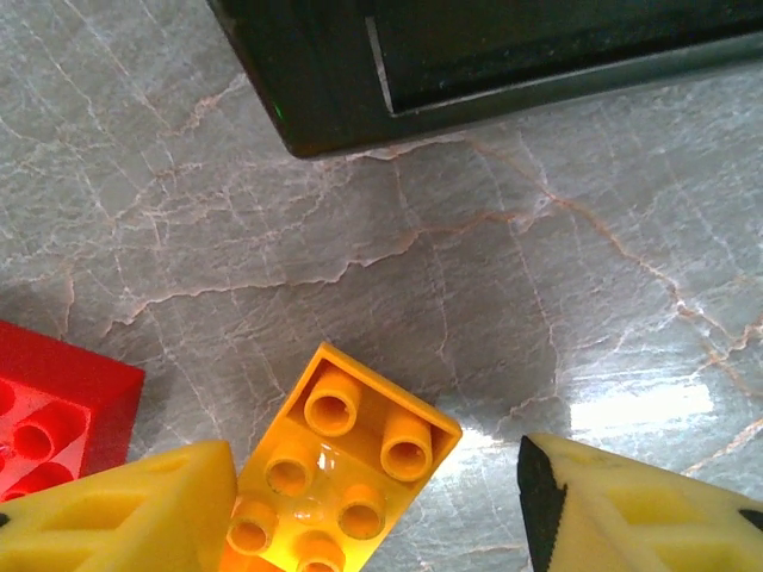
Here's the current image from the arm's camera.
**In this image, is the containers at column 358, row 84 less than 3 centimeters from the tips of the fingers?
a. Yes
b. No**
b

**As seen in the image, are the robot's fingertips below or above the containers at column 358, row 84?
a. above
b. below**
b

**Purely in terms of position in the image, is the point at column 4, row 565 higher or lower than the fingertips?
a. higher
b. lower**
b

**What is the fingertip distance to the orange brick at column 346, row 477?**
8 millimeters.

